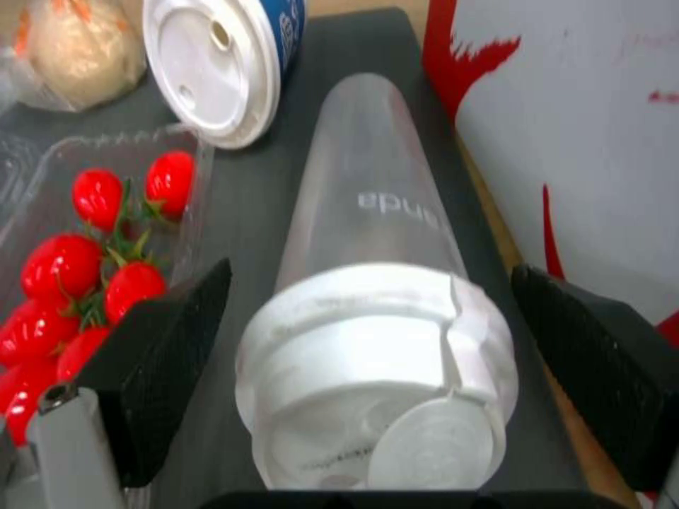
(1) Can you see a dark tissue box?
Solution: no
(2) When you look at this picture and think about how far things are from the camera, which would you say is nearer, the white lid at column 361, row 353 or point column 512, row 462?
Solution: the white lid at column 361, row 353
